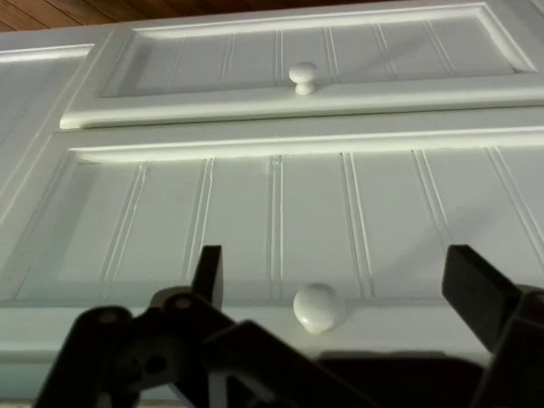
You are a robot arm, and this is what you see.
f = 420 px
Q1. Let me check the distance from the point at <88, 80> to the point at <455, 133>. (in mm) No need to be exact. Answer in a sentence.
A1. Going straight from the point at <88, 80> to the point at <455, 133> covers 348 mm.

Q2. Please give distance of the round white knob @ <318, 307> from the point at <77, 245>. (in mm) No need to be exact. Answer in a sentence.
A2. As the crow flies, the round white knob @ <318, 307> to the point at <77, 245> is 188 mm.

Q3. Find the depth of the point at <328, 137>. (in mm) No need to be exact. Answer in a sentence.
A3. The distance from the camera to the point at <328, 137> is 326 mm.

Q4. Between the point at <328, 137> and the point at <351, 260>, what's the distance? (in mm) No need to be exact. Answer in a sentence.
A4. Measured in 3D, the distance from the point at <328, 137> to the point at <351, 260> is 104 mm.

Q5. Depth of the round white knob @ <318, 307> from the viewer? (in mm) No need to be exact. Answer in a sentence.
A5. From where the picture was taken, the round white knob @ <318, 307> is about 219 mm away.

